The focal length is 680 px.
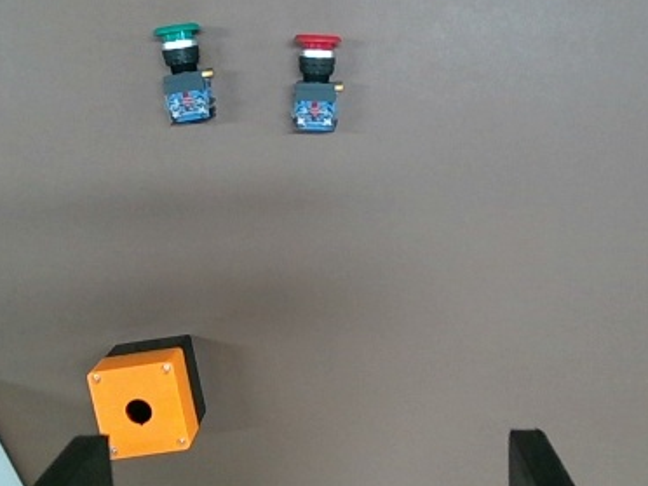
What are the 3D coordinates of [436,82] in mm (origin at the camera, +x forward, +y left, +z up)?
(554, -94, 134)

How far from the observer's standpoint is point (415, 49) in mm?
548

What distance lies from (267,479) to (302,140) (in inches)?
12.56

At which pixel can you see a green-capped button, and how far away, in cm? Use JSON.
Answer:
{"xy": [183, 74], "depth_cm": 54.0}

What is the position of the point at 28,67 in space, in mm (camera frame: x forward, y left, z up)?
(570, 249, 149)

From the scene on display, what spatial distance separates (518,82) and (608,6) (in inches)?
3.77

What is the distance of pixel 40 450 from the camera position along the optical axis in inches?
25.65

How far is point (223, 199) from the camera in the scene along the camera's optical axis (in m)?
0.587

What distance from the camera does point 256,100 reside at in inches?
22.26

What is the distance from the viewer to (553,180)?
1.860 feet

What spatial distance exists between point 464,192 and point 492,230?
4.2 centimetres

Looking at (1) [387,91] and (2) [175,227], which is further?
(2) [175,227]

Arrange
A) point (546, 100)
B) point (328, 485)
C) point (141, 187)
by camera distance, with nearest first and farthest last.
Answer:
point (546, 100) < point (141, 187) < point (328, 485)

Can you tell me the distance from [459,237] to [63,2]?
0.387 metres

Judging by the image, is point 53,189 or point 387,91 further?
point 53,189

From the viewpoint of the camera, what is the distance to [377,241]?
58.8 cm

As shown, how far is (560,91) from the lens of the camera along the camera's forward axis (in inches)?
21.62

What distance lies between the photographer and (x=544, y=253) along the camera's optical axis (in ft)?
1.910

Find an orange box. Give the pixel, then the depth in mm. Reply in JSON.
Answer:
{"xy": [143, 399], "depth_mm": 568}

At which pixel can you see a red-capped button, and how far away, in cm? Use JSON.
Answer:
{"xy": [316, 86], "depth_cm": 53.7}
